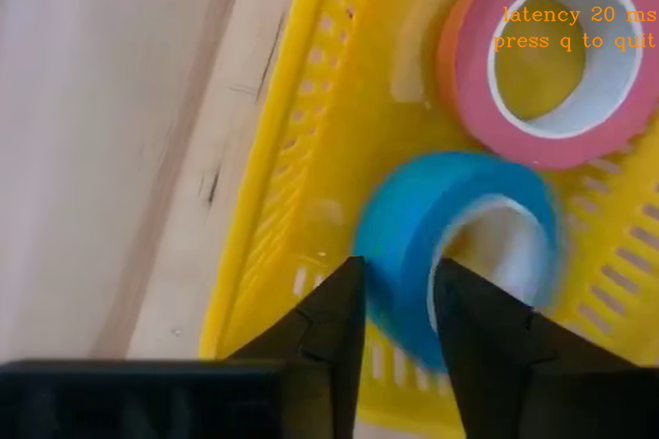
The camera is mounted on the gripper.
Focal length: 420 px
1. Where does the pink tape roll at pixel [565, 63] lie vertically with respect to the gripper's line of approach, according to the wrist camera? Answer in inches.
2.2 inches up
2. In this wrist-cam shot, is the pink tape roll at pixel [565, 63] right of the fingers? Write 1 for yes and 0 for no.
1
